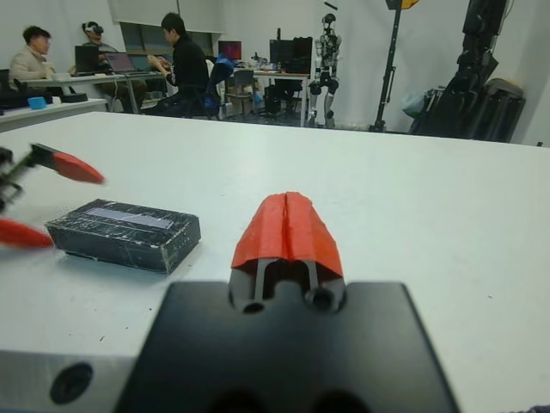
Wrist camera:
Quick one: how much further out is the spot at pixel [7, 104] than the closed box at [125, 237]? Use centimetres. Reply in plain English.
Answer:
The spot at pixel [7, 104] is farther by 68.3 cm.
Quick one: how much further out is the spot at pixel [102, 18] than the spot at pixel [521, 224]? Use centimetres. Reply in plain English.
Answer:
The spot at pixel [102, 18] is farther by 281.1 cm.
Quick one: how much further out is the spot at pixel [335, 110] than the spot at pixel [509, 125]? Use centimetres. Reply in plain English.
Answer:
The spot at pixel [335, 110] is farther by 83.0 cm.
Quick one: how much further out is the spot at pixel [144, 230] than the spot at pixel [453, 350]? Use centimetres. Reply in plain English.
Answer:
The spot at pixel [144, 230] is farther by 5.3 cm.
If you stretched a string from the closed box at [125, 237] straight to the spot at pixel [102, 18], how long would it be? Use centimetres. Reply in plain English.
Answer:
Best guess: 441.3 cm.
